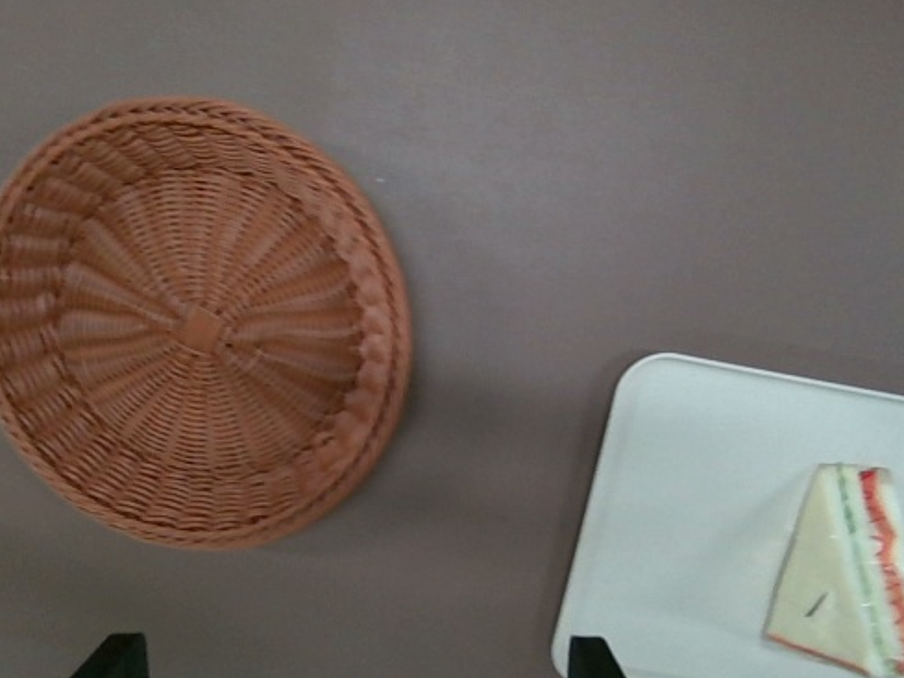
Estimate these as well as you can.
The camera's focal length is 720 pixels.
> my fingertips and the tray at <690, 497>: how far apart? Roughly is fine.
42 cm
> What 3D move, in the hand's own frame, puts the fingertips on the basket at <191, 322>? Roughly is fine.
left by 14 cm, up by 6 cm, forward by 35 cm
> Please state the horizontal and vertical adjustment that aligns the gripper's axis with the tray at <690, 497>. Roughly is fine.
right by 21 cm, down by 7 cm
